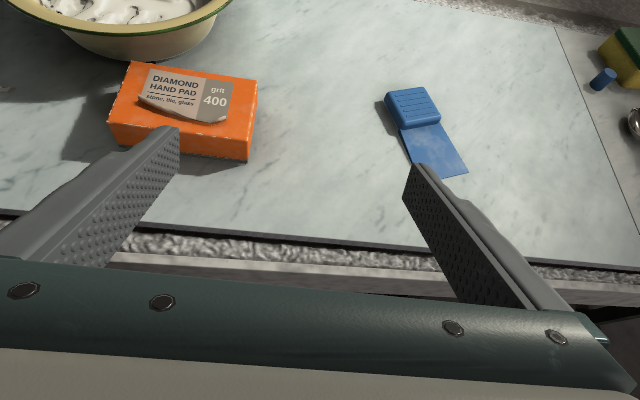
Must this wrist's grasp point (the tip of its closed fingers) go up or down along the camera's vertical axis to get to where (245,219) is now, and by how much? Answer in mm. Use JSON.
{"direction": "down", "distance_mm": 34}

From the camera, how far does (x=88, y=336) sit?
60 mm

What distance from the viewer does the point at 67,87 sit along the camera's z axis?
0.942 feet

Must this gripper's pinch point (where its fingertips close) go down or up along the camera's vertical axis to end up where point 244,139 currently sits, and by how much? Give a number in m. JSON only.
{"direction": "up", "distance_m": 0.023}

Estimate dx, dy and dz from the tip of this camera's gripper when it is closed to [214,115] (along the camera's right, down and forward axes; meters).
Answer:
(-0.063, -0.041, 0.055)

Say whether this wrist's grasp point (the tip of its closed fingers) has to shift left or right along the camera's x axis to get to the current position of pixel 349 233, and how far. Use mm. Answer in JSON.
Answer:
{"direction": "right", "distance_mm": 35}

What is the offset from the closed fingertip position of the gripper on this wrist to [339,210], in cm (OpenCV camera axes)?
(2.8, 2.8, 7.1)

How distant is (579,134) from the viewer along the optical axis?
0.365 metres

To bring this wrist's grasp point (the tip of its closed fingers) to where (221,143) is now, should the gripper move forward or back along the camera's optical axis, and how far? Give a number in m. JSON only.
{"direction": "forward", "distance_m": 0.053}

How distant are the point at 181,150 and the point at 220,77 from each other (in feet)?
0.209

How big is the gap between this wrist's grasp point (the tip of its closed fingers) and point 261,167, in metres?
0.084

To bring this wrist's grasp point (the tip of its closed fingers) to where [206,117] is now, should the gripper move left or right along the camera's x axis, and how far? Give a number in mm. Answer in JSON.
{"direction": "left", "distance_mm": 68}

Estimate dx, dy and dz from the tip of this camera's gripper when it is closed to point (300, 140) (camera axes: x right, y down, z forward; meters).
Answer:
(-0.003, -0.030, 0.095)

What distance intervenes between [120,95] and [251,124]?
0.092 m

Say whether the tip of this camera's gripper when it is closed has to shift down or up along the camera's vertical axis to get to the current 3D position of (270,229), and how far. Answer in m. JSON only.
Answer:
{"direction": "down", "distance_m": 0.041}

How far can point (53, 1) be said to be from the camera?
28.8 centimetres

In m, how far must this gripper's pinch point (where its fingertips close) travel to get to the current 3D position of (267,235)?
0.077

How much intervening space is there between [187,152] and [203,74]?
6.1 cm

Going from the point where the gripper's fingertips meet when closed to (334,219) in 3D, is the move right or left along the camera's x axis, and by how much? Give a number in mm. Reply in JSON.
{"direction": "right", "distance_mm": 24}

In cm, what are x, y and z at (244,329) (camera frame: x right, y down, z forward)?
(-1.4, 2.4, 6.7)
